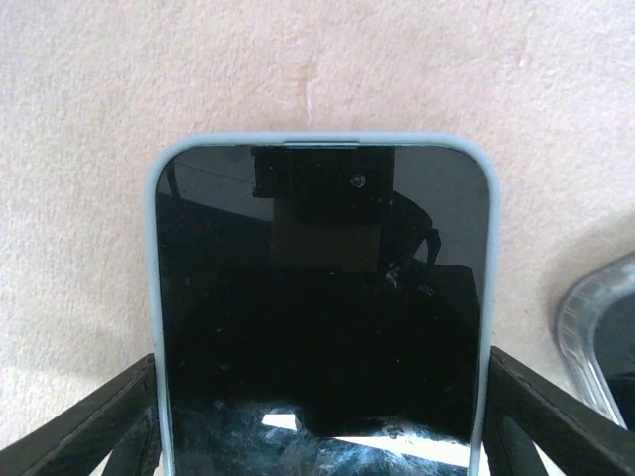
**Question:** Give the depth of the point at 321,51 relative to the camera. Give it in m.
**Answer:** about 0.09 metres

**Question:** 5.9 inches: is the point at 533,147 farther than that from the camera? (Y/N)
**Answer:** N

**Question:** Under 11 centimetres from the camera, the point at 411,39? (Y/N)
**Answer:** Y

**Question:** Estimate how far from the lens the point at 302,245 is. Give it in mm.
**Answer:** about 82 millimetres

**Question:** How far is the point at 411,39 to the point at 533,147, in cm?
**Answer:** about 4 centimetres

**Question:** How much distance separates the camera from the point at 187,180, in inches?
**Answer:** about 3 inches

